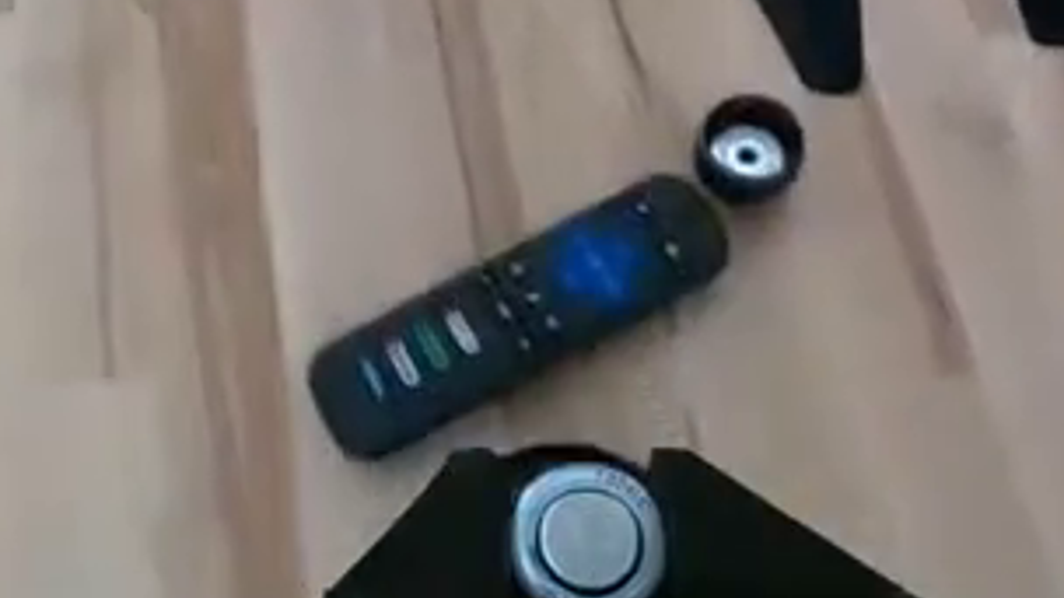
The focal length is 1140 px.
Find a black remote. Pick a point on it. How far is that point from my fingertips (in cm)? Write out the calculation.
Where the fingertips would meet: at (584, 498), depth ≈ 10.9 cm
Black remote: at (635, 253), depth ≈ 35.7 cm
Ahead = object depth − fingertip depth = 35.7 − 10.9 = 24.8 cm
Right of the fingertips ≈ 4.0 cm
Down from the fingertips ≈ -3.5 cm
Distance = √(ahead² + right² + down²) = √(24.8² + 4.0² + (-3.5)²) = 25.4 cm
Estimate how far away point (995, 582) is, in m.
0.33
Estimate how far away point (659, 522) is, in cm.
9.3
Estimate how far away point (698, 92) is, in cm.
40.5
